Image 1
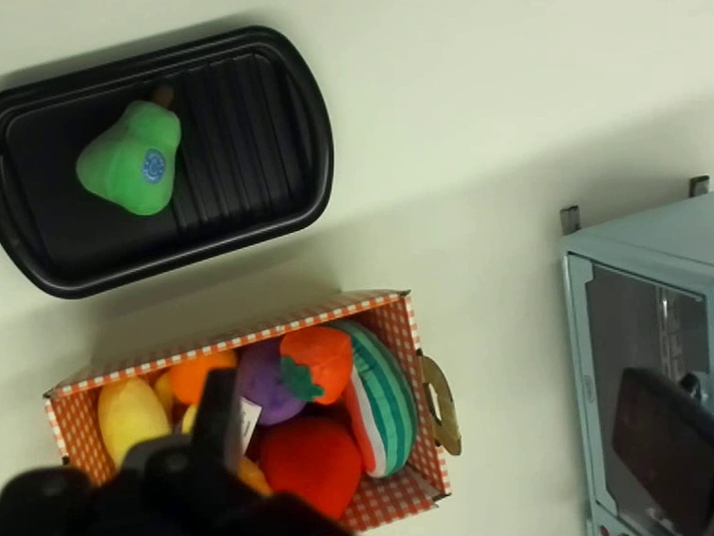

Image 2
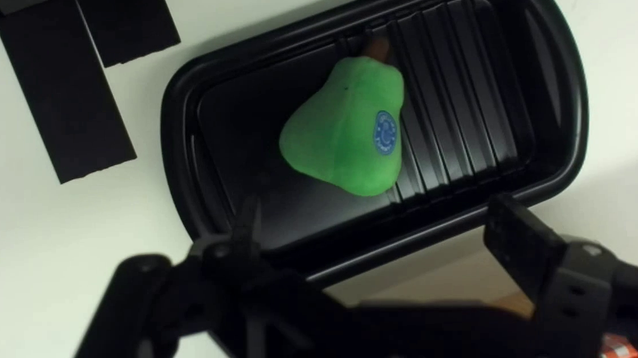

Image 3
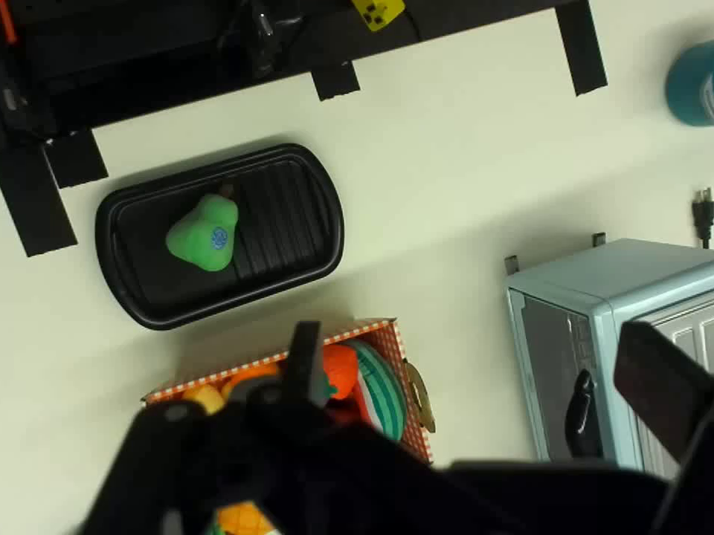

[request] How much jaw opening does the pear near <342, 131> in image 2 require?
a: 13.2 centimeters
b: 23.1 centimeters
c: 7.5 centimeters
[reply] c: 7.5 centimeters
